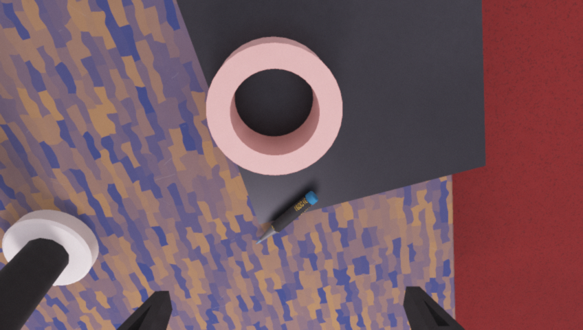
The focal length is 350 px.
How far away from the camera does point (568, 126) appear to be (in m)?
1.086

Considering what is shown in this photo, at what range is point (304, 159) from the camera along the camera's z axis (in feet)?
1.045

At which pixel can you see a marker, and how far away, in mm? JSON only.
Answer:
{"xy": [290, 215], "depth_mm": 385}

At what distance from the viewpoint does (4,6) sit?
0.295m

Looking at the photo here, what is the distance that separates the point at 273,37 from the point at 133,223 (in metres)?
0.251

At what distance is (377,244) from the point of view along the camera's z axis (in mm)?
426

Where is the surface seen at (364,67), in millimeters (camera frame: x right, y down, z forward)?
(69, -92, 335)

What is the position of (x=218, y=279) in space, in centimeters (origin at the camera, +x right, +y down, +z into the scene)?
(-8.9, 14.1, 43.4)

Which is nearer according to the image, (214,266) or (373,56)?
(373,56)

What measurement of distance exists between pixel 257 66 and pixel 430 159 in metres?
0.216

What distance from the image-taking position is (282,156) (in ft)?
1.037

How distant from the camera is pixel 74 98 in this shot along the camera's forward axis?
33.1 centimetres

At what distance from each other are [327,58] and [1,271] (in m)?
0.359

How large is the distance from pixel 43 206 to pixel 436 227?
44.0cm

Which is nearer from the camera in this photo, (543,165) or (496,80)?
(496,80)

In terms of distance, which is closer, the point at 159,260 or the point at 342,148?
the point at 342,148

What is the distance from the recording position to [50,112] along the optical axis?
1.098ft

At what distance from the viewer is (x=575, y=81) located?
1.025m
